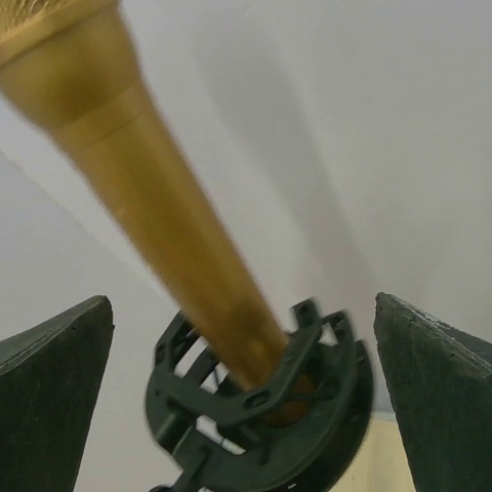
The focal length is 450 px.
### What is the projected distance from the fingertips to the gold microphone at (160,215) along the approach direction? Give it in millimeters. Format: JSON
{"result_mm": 29}

